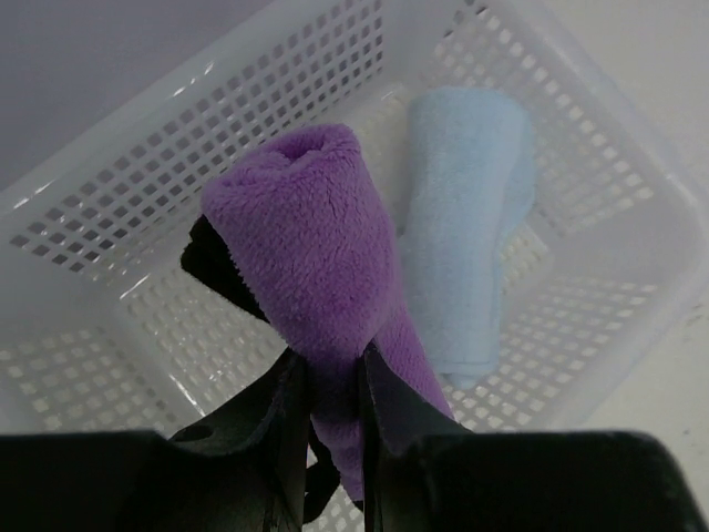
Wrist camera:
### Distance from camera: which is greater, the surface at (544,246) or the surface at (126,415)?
surface at (544,246)

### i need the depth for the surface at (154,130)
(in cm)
21.9

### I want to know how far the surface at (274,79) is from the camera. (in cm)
25.3

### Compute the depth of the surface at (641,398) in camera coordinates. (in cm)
32.1

